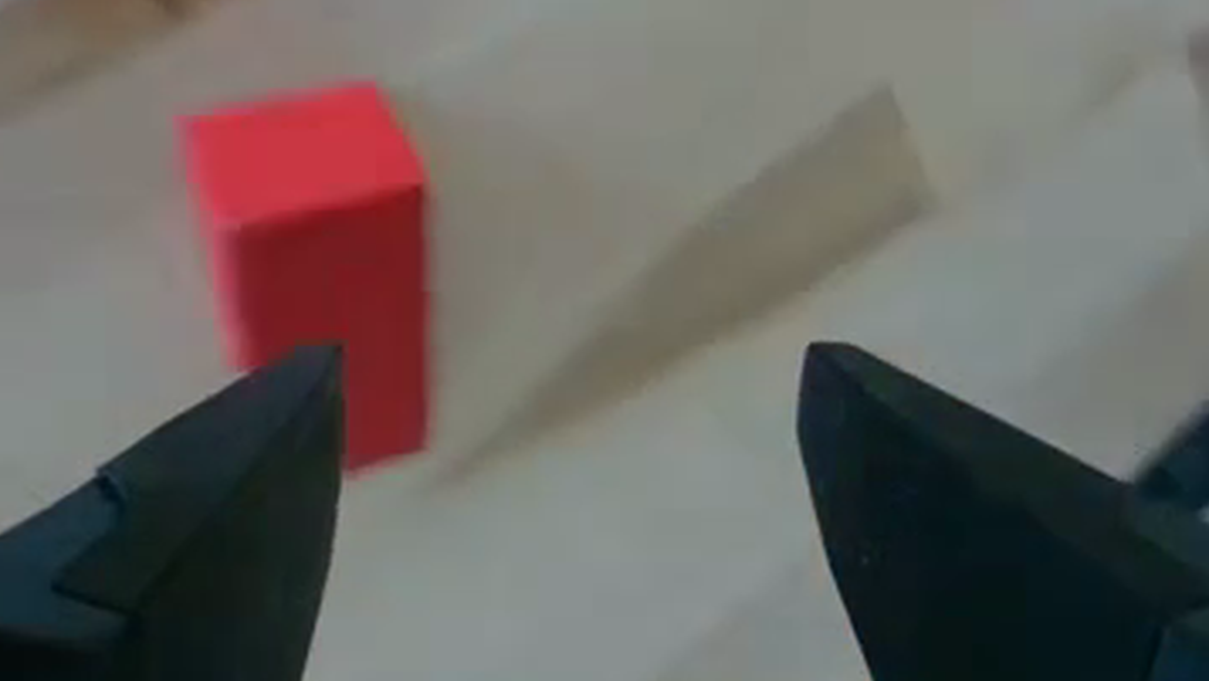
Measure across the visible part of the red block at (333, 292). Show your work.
Real size ≈ 6.2 cm
Opposite edges: (286, 96), (375, 461)
Size in the image = √((375 − 286)² + (461 − 96)²) = 376 px
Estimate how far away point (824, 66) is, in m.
0.203
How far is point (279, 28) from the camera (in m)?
0.166
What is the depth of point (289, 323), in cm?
16.3
